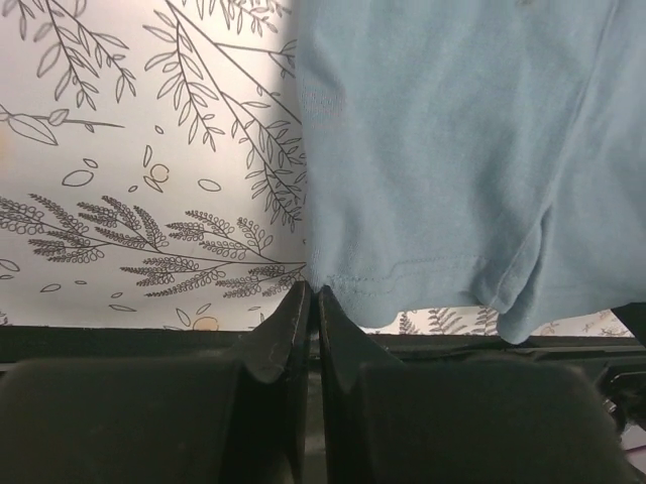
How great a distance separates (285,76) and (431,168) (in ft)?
0.237

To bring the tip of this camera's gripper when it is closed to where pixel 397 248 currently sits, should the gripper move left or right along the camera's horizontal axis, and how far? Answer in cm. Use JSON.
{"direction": "right", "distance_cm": 3.8}

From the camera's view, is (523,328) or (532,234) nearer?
(532,234)

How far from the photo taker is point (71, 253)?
12.9 centimetres

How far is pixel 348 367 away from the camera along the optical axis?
7.3cm

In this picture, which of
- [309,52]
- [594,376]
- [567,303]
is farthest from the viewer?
[594,376]

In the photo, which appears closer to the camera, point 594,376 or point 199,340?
point 199,340

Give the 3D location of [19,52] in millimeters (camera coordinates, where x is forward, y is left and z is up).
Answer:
(101, 76, 50)

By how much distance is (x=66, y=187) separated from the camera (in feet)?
0.391

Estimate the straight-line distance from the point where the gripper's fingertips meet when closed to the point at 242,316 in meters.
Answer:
0.036

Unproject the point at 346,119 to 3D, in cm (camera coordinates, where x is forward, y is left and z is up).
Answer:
(13.7, -1.1, 4.4)

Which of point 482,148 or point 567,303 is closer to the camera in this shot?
point 482,148

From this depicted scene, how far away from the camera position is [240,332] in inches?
6.72

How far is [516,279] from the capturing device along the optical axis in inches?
7.50

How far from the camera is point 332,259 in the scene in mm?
158

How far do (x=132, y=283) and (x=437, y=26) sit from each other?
141 millimetres

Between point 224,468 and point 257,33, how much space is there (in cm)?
12.1

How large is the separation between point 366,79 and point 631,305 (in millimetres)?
222

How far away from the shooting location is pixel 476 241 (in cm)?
18.8

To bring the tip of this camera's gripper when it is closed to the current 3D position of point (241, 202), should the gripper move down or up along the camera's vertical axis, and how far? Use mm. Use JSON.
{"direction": "up", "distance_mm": 34}

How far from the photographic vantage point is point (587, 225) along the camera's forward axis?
0.662ft

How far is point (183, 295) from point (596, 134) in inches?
7.74

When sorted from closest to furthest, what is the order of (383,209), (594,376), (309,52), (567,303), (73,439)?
1. (73,439)
2. (309,52)
3. (383,209)
4. (567,303)
5. (594,376)

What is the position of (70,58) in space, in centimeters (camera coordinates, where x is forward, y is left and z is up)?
(10.5, 6.6, 5.0)

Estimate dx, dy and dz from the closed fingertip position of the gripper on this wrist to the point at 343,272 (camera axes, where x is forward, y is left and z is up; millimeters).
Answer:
(15, -13, 7)

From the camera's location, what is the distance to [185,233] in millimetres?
140

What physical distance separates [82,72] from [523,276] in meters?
0.194
